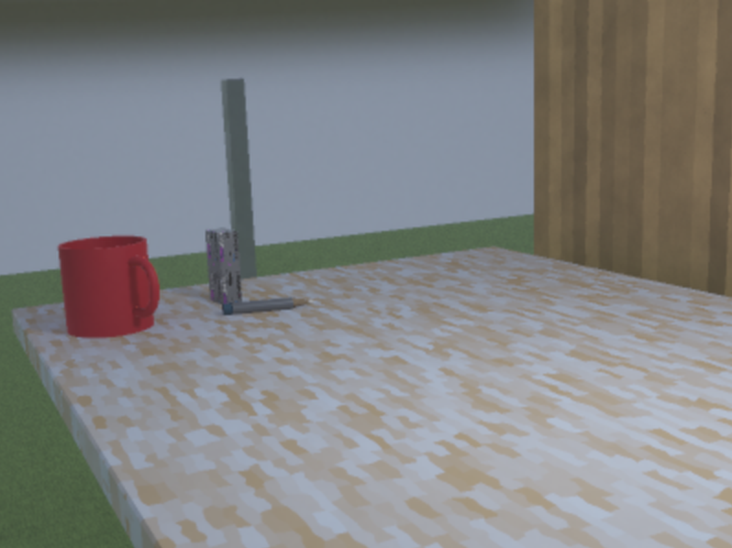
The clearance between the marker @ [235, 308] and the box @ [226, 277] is 1.7 inches.
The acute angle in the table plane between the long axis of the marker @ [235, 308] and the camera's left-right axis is 15°.
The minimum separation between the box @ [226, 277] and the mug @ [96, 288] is 3.6 inches.
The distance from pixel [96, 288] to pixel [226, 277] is 6.8 inches.
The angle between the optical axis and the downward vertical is 79°.
